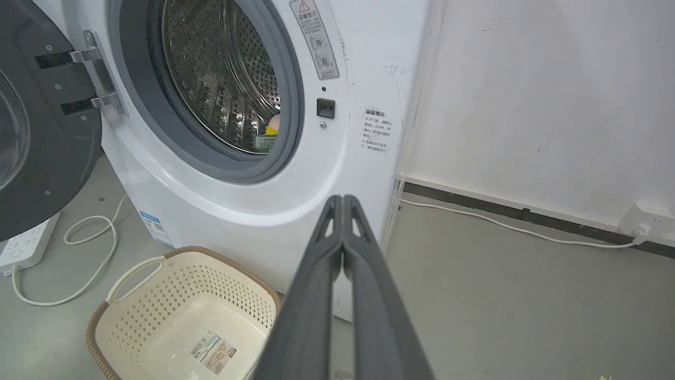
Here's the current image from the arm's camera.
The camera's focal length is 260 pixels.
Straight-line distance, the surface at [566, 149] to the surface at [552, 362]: 526 mm.
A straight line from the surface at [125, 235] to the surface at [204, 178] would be 529 mm long.
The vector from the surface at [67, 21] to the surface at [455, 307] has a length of 933 mm.
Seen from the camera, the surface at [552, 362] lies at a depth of 532 mm.
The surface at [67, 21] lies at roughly 384 mm from the camera.
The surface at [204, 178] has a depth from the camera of 490 mm.
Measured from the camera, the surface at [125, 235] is 793 mm away.
